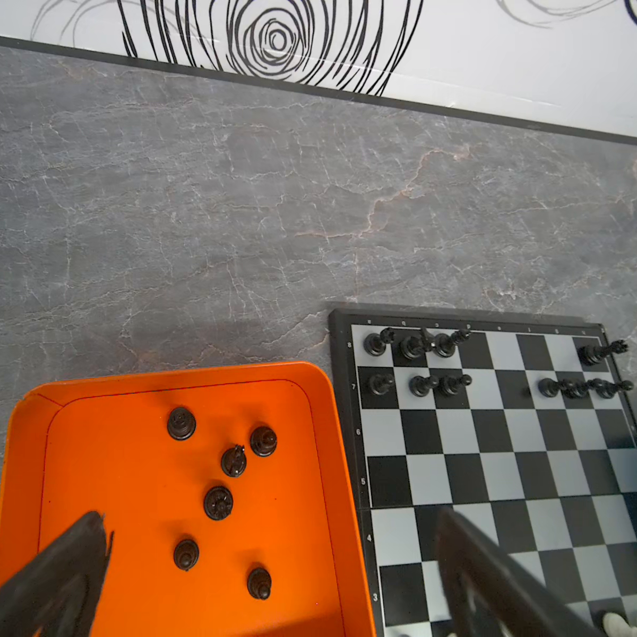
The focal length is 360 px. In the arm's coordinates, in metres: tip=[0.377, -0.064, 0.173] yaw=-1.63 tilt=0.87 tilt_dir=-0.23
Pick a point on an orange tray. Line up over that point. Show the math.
Orange tray: pixel (91, 449)
Where the gripper would land: (222, 501)
Offset right in the image ≈ -0.087 m
Offset up in the image ≈ 0.029 m
Image right, in the arm's axes = (cos(yaw), sin(yaw)) = (cos(-1.63), sin(-1.63)) = (-0.059, -0.998)
Image up, in the arm's axes = (-sin(yaw), cos(yaw)) = (0.998, -0.059)
Move = offset right × image right + offset up × image up = -0.087 × (-0.059, -0.998) + 0.029 × (0.998, -0.059) = (0.034, 0.085) m
Target = tip + move = (0.377, -0.064) + (0.034, 0.085) = (0.411, 0.021) m
Length of the move = √(0.034² + 0.085²) = 0.092 m
Lined up before the move (within 0.02 m)? 0.092 ≥ 0.02, so no
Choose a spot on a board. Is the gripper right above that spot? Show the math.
Board: pixel (533, 463)
Where the gripper would land: (222, 501)
Offset right in the image ≈ 0.245 m
Offset up in the image ≈ 0.023 m
Image right, in the arm's axes = (cos(yaw), sin(yaw)) = (cos(-1.63), sin(-1.63)) = (-0.059, -0.998)
Image up, in the arm's axes = (-sin(yaw), cos(yaw)) = (0.998, -0.059)
Move = offset right × image right + offset up × image up = 0.245 × (-0.059, -0.998) + 0.023 × (0.998, -0.059) = (0.008, -0.246) m
Target = tip + move = (0.377, -0.064) + (0.008, -0.246) = (0.385, -0.310) m
Length of the move = √(0.008² + (-0.246)²) = 0.246 m
Lined up (within 0.02 m)? 0.246 ≥ 0.02, so no
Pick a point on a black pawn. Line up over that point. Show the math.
Black pawn: pixel (378, 341)
Where the gripper would land: (222, 501)
Offset right in the image ≈ 0.118 m
Offset up in the image ≈ 0.107 m
Image right, in the arm's axes = (cos(yaw), sin(yaw)) = (cos(-1.63), sin(-1.63)) = (-0.059, -0.998)
Image up, in the arm's axes = (-sin(yaw), cos(yaw)) = (0.998, -0.059)
Move = offset right × image right + offset up × image up = 0.118 × (-0.059, -0.998) + 0.107 × (0.998, -0.059) = (0.100, -0.124) m
Target = tip + move = (0.377, -0.064) + (0.100, -0.124) = (0.477, -0.188) m
Length of the move = √(0.100² + (-0.124)²) = 0.159 m
Lined up before the move (within 0.02 m)? 0.159 ≥ 0.02, so no
